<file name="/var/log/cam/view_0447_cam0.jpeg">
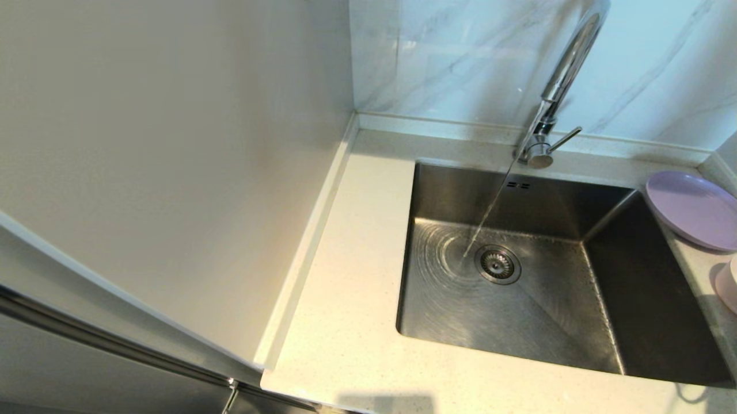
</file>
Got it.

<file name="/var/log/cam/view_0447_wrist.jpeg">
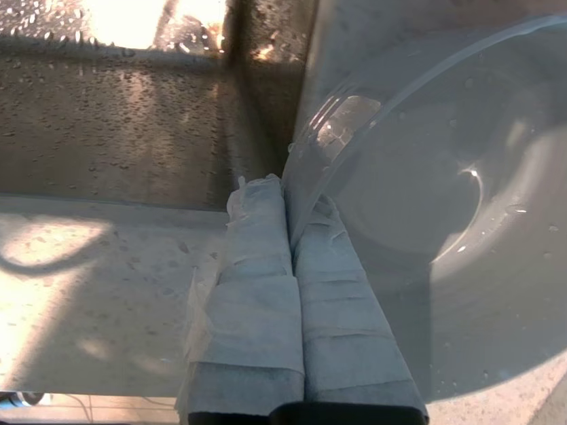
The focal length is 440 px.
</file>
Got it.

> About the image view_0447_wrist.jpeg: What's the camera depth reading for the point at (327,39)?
approximately 15.7 centimetres
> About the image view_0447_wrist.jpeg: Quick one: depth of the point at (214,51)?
approximately 34.3 centimetres
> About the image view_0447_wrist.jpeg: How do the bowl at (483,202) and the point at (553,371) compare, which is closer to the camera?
the bowl at (483,202)
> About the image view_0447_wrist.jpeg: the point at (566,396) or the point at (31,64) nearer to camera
the point at (566,396)
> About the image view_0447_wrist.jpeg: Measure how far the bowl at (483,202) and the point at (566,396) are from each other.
approximately 13.0 centimetres
